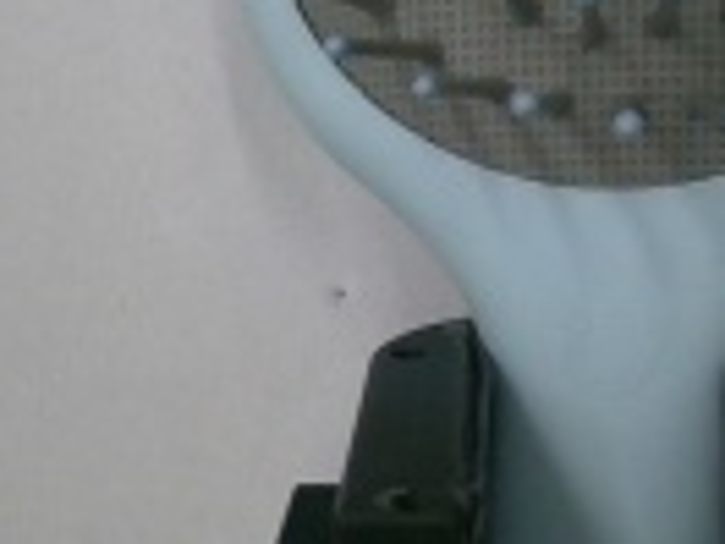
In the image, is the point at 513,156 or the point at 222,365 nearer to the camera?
the point at 513,156

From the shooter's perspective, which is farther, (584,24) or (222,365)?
(222,365)

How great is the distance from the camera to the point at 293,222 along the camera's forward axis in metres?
0.122

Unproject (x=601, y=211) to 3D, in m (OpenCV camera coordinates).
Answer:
(0.017, -0.004, 0.085)

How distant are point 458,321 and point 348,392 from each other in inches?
1.11

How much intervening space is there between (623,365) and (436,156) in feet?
0.067

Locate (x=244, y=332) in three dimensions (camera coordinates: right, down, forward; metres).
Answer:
(-0.011, 0.006, 0.120)

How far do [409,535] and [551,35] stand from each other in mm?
37

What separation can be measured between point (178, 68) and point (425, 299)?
3.6 centimetres

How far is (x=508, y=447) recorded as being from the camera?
0.086 meters

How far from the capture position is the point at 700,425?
8.4 centimetres

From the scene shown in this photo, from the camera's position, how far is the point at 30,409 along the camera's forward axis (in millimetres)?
123

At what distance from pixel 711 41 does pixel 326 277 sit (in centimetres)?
5.0

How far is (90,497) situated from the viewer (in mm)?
120

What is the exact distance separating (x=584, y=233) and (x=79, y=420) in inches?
2.37

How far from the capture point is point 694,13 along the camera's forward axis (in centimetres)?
8.2

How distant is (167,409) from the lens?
12.0 cm

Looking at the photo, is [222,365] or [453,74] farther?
[222,365]

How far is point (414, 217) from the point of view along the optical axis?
3.53 inches

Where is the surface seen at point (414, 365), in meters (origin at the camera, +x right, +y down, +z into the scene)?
(0.004, 0.007, 0.087)

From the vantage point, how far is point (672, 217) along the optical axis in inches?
3.31
